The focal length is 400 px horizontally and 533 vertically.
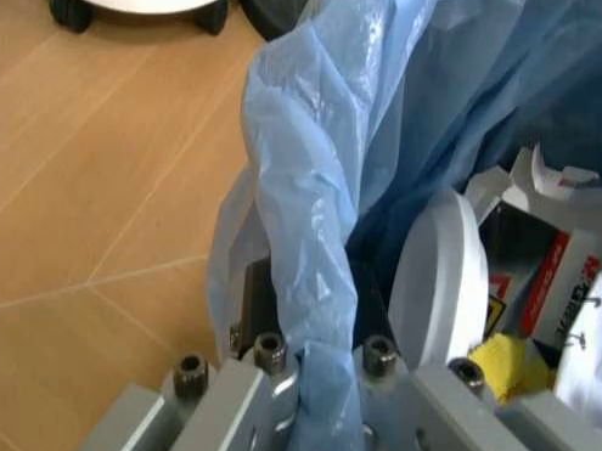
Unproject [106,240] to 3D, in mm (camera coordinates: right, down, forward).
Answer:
(-252, 14, 488)

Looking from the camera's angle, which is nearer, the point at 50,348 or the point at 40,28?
the point at 50,348

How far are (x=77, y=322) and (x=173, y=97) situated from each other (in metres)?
0.312

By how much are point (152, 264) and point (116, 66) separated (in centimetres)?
29.7

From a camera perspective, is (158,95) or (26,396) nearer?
(26,396)

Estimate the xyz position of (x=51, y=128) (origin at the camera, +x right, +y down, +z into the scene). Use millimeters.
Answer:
(-364, -107, 548)

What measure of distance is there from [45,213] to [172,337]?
0.703 ft

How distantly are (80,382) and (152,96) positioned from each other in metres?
0.355

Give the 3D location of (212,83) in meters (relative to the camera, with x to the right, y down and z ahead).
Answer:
(-0.151, -0.180, 0.662)

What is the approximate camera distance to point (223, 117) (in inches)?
24.90

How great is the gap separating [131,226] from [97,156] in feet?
0.355

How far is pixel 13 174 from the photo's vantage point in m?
0.500

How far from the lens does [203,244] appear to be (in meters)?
0.517

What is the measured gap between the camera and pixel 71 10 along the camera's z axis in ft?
2.038

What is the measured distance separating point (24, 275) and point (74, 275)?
57mm

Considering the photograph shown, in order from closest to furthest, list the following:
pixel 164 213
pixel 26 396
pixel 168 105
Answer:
pixel 26 396 < pixel 164 213 < pixel 168 105

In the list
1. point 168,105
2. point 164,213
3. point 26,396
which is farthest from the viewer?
point 168,105

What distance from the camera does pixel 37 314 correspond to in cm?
42.6

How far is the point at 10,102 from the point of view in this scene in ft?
1.812

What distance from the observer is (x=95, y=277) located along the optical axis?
1.517ft

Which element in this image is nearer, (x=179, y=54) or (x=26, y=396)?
(x=26, y=396)

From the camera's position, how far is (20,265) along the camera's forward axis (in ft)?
1.466

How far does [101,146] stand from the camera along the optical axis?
1.813 ft
